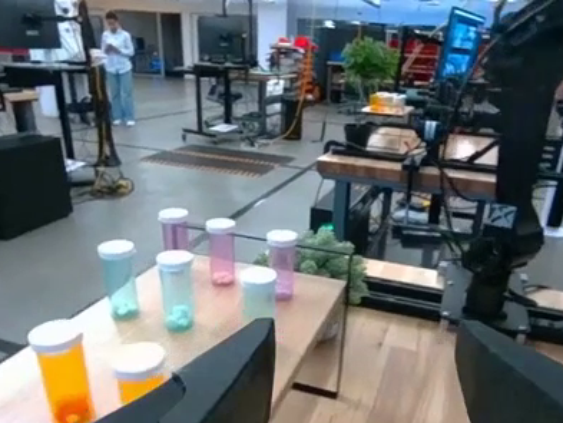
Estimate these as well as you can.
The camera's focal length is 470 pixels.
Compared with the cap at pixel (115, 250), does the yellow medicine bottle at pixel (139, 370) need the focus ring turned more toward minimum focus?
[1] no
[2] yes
2
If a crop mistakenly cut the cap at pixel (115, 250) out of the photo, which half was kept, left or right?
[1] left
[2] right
2
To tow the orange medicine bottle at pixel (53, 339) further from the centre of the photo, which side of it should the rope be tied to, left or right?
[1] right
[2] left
2
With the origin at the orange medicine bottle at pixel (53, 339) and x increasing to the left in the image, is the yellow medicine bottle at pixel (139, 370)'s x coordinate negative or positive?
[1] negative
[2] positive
1
